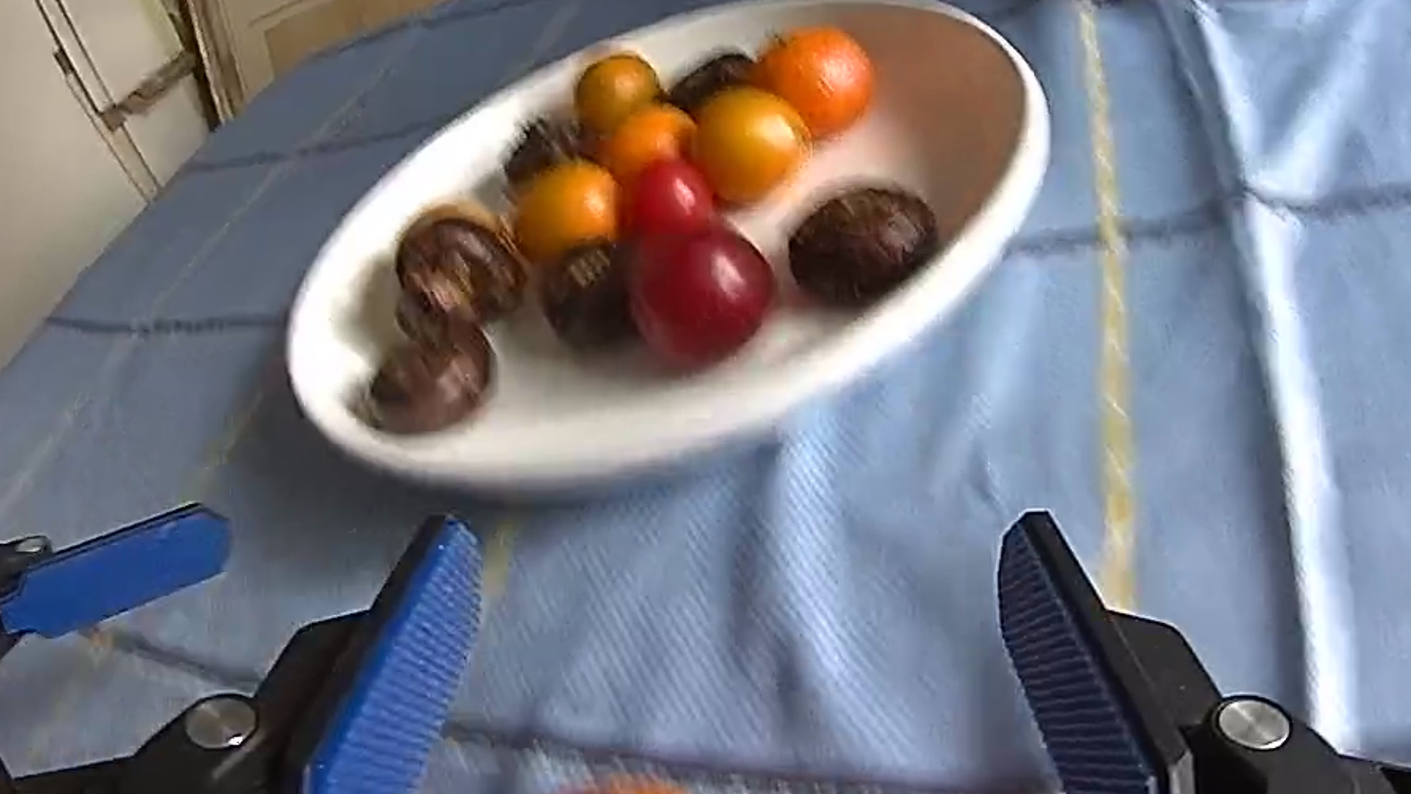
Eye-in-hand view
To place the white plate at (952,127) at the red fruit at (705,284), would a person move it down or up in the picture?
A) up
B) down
B
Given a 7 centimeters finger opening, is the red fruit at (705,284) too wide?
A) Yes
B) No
B
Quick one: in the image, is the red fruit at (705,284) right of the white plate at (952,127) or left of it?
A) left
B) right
A
